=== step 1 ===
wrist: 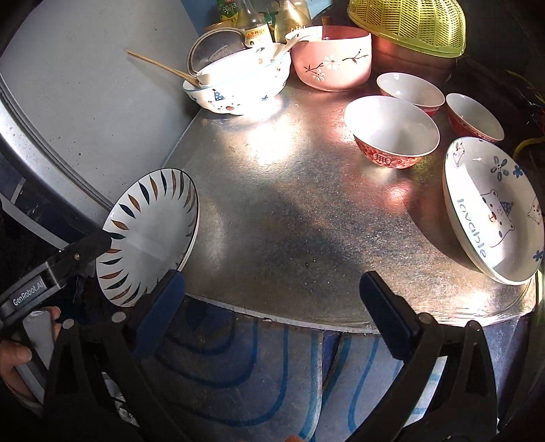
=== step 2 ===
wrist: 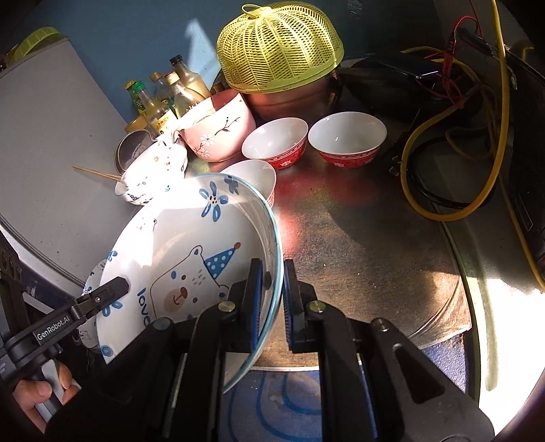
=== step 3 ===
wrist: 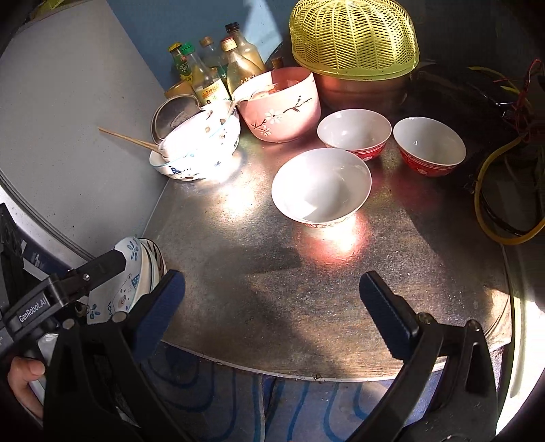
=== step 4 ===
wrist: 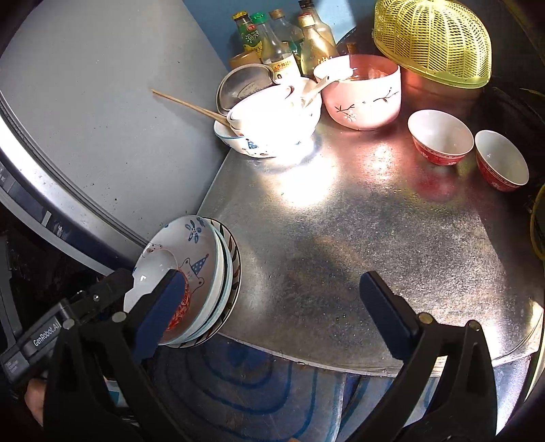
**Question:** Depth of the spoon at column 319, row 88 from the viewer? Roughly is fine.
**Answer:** Roughly 258 millimeters from the viewpoint.

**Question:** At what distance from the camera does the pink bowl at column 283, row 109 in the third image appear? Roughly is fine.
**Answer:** It's about 296 millimeters away.

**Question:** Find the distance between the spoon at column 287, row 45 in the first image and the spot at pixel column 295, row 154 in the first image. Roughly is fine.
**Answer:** Approximately 179 millimeters.

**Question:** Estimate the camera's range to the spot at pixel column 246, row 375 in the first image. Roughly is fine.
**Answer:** I'd say 152 millimeters.

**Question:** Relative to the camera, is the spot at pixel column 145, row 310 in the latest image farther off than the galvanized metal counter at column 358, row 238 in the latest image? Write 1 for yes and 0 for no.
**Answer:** 0

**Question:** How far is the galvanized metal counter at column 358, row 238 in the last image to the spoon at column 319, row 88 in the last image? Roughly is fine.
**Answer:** ~217 millimeters

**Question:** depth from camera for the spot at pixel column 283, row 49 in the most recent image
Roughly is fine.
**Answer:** I'd estimate 324 millimeters.

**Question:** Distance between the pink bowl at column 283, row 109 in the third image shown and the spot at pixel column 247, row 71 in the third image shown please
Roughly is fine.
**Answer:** It comes to 170 millimeters.

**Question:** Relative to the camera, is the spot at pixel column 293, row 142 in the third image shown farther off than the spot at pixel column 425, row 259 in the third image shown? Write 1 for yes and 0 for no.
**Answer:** 1

